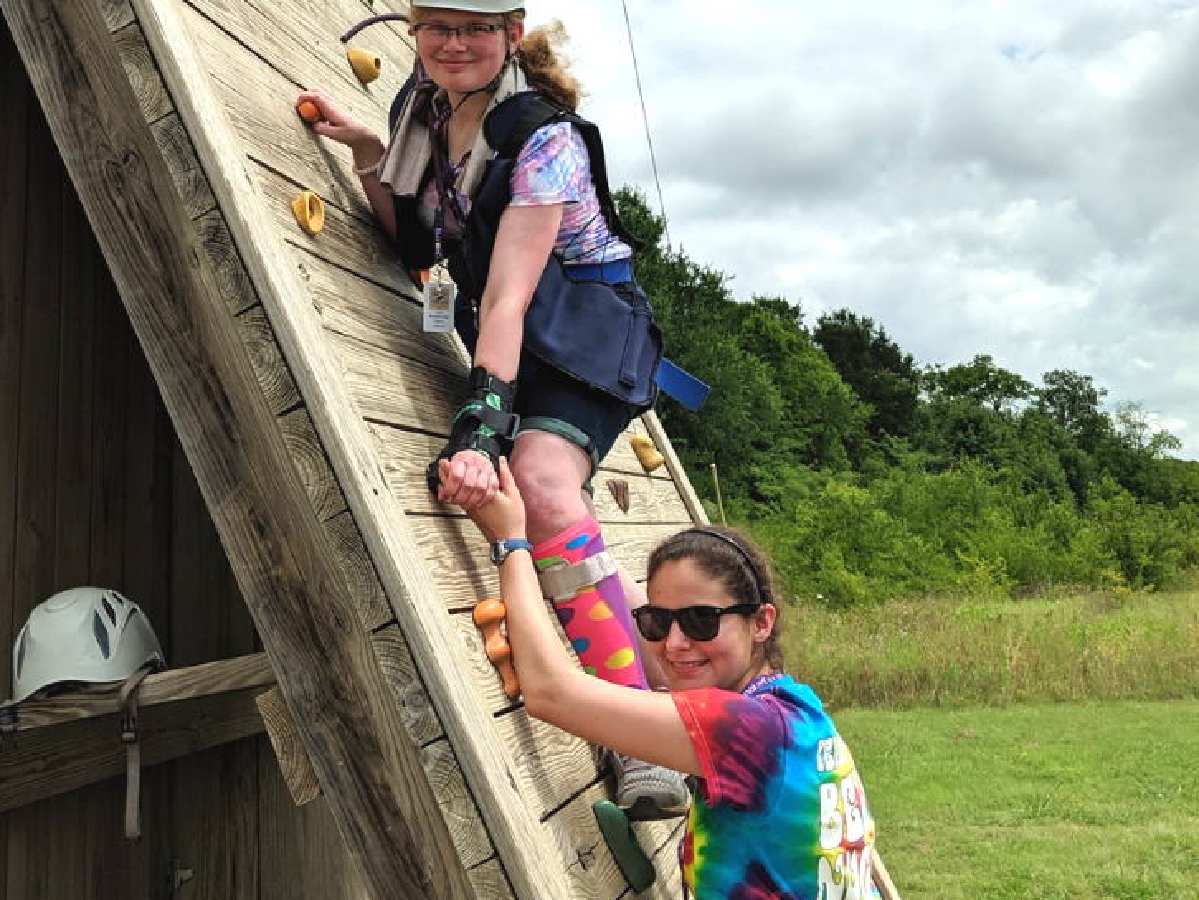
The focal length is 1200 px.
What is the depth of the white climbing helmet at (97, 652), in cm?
289.3
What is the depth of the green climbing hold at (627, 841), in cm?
240.8
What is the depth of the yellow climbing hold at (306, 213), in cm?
271.3
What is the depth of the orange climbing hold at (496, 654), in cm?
221.7
